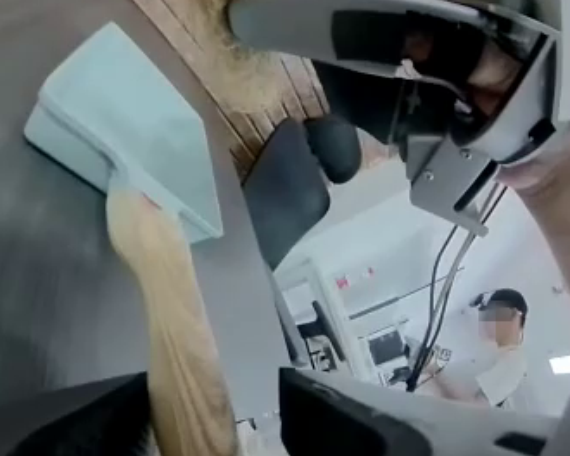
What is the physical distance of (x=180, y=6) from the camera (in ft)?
1.680

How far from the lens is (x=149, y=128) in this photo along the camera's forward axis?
18.8 cm

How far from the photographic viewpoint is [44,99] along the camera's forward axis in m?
0.093

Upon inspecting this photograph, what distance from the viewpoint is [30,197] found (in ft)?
0.284

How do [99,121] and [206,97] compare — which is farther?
[206,97]

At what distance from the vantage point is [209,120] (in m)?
0.575

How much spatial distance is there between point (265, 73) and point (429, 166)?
0.328 ft

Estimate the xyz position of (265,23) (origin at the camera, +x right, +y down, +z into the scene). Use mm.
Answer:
(-4, -89, 99)

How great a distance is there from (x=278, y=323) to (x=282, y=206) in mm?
615

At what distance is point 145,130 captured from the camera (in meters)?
0.186

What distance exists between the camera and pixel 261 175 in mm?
779

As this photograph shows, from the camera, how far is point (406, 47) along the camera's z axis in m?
0.095

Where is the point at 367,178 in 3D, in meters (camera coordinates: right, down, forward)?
(0.379, -0.225, 1.221)

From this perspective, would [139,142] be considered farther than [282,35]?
Yes

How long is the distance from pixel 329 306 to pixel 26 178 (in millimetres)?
1250

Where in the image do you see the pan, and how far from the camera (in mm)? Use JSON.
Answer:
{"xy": [135, 137], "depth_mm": 178}

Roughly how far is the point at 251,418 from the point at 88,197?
0.689 feet

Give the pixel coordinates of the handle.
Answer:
[189, 379]

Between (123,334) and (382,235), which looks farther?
(382,235)
